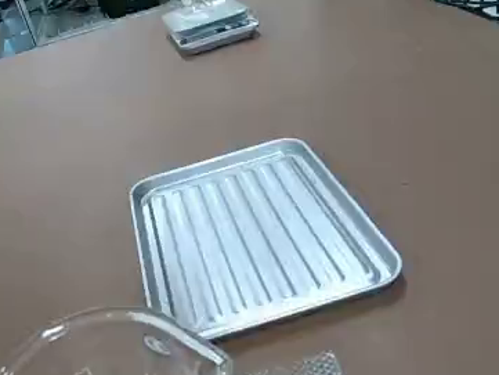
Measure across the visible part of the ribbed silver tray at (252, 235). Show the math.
Real span ≈ 19.7 cm
Edges: (143, 269), (358, 204)
Span in pixels = sqrt((358 - 143)^2 + (269 - 204)^2) = 225 px
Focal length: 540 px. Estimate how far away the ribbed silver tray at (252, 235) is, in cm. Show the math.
Depth = focal length * real span / span in pixels = 540 * 19.7 / 225 = 47.3 cm
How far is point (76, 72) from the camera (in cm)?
103.4
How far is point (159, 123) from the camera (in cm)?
74.3
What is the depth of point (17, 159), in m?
0.759
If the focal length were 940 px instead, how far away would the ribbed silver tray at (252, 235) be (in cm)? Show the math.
Depth = focal length * real span / span in pixels = 940 * 19.7 / 225 = 82.3 cm
